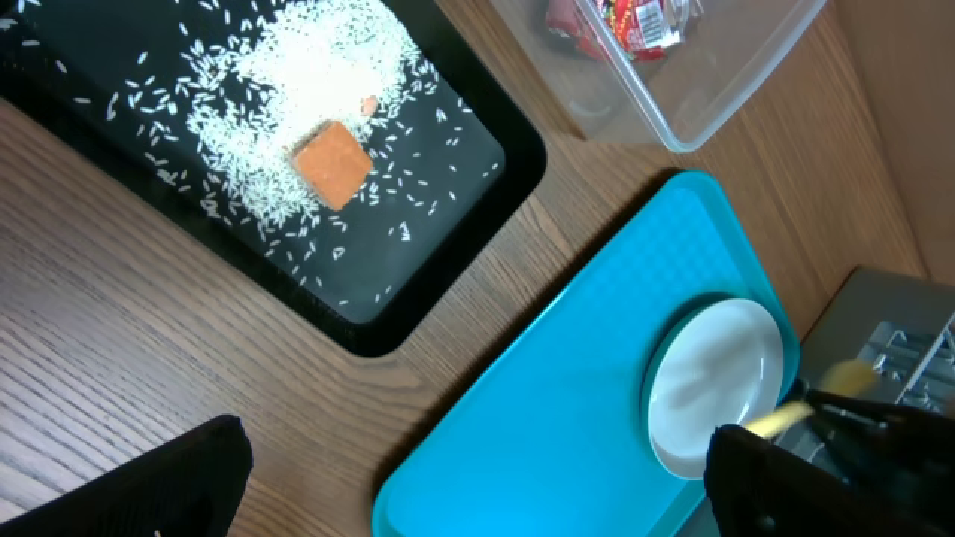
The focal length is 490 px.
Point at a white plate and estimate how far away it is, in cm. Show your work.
Pixel: (714, 375)
Edges: (650, 439), (774, 320)
Apparent size = √((774 - 650)² + (439 - 320)²) = 172 px
Physical size ≈ 17.5 cm
Depth = focal length · physical size / apparent size = 490 · 17.5 / 172 = 49.9 cm
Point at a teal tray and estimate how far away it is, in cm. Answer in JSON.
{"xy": [531, 464], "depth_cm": 41.8}
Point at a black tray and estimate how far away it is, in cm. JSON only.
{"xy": [369, 327], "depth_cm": 33.4}
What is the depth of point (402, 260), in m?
0.337
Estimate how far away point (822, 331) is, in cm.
53.9
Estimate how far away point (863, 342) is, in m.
0.507
